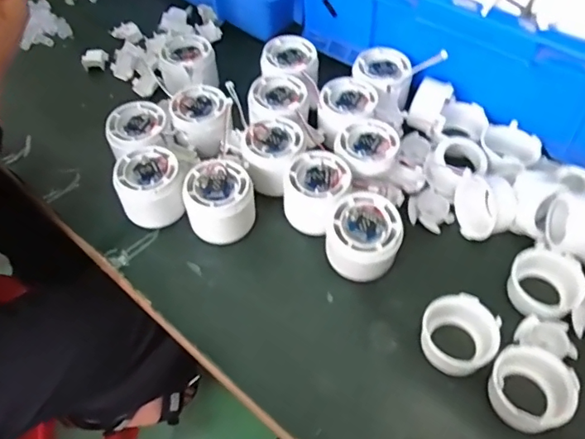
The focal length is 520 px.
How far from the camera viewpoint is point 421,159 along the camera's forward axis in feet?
1.664

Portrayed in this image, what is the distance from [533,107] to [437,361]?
0.257m

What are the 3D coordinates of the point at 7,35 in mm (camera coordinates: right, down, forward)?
(-228, -147, 412)

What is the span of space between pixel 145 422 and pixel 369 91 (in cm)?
70.4

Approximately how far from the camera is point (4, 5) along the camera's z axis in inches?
16.02

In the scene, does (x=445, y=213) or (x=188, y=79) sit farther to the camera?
(x=188, y=79)

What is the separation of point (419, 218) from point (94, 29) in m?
0.503

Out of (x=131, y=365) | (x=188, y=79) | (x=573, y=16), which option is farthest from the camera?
(x=131, y=365)

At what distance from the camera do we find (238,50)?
2.059 feet

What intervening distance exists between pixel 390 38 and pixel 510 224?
22.6cm

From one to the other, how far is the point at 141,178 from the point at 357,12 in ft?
0.937

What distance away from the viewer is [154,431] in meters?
1.012

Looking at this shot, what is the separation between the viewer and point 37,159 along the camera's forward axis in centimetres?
54.1

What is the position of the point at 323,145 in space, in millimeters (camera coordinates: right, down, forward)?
(29, -71, 492)

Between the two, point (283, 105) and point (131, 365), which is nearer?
point (283, 105)

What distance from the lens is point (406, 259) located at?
45.4cm

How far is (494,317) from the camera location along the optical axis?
38.2 cm

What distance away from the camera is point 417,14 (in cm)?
47.5

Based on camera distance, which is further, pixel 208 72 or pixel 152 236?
pixel 208 72

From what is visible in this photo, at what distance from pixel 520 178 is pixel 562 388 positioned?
0.564 ft

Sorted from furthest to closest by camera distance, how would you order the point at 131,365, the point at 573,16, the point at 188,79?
the point at 131,365 > the point at 188,79 > the point at 573,16

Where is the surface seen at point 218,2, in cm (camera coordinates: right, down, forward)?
(-8.9, -25.9, 61.7)

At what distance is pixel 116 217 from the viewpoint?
0.471m
